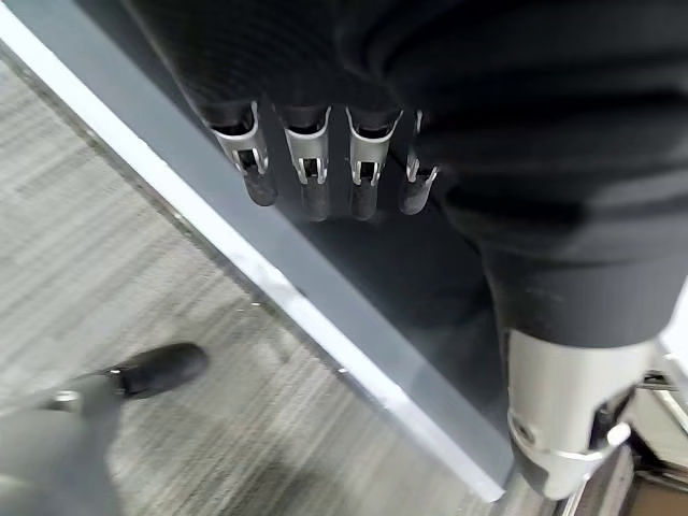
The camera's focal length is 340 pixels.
Which is nearer to us in this shot, the surface at (340, 448) or the surface at (242, 72)?
the surface at (242, 72)
Roughly how much farther back than the surface at (260, 34) is the surface at (175, 489)? No need to be exact.
approx. 0.39 m
If you measured straight from the surface at (76, 51) to the surface at (612, 67) with a ruler, what would you get? No need to be exact.
approx. 0.52 m
Determine the distance from the surface at (175, 489) to the surface at (340, 448). No need to be exact.
approx. 0.23 m
Along the viewing direction, how far away is the surface at (612, 67)? No need to be exact.
approx. 0.04 m
